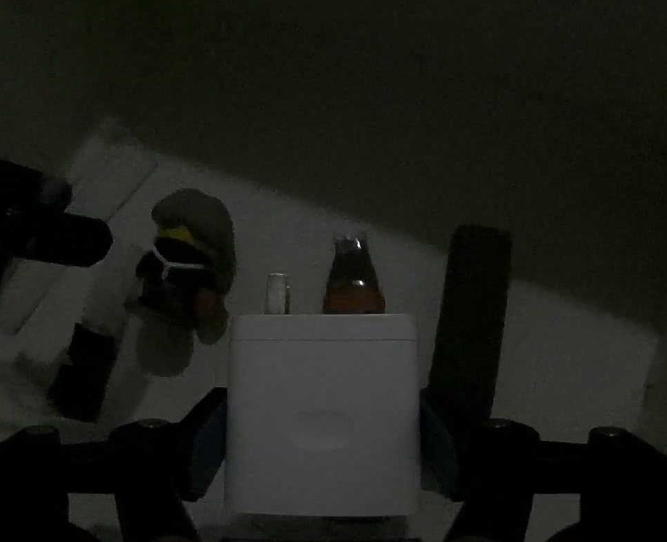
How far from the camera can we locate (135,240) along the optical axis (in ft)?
0.80

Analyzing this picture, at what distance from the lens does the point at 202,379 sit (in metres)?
0.23

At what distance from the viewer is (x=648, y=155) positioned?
0.21 meters

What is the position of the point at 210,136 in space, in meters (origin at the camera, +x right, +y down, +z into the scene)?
(-0.062, -0.069, 0.251)

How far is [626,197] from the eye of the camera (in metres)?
0.21

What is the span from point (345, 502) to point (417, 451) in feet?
0.07

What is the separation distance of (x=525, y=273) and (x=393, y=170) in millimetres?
75

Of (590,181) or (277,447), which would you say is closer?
(277,447)

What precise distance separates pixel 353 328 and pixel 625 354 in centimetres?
14.4

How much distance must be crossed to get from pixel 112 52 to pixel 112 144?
5.5cm

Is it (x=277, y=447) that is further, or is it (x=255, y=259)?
(x=255, y=259)

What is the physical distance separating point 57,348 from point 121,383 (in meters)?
0.04

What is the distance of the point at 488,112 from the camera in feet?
0.76

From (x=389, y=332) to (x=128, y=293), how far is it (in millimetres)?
161

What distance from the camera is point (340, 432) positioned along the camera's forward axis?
12.0 cm

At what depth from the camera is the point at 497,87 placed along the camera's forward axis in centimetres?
22.8

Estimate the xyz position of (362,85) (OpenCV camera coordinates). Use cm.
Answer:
(1.4, -9.2, 24.5)

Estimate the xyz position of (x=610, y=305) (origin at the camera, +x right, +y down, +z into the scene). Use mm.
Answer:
(122, 14, 205)

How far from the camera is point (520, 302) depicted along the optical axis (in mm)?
211

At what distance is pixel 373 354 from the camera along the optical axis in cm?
12.6
